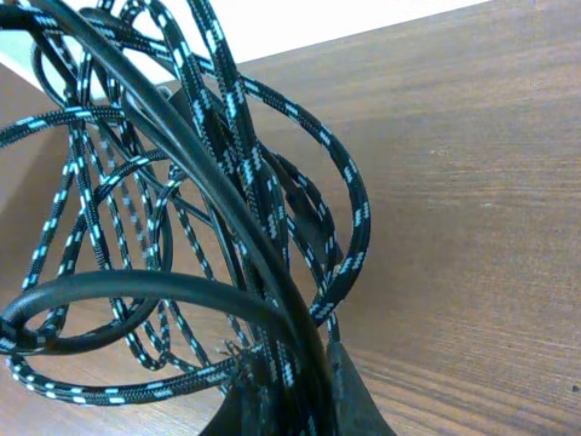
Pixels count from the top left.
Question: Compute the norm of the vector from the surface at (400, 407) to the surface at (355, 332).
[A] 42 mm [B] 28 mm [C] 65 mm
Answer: [C] 65 mm

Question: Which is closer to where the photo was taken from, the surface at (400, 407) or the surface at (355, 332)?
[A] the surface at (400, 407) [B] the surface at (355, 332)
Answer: [A] the surface at (400, 407)

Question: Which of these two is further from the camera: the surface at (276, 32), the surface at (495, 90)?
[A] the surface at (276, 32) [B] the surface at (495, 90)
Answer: [A] the surface at (276, 32)

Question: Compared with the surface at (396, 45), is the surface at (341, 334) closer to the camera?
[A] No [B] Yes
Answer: [B] Yes

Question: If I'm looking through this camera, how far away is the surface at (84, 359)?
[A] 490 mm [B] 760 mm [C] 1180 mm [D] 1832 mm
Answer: [A] 490 mm

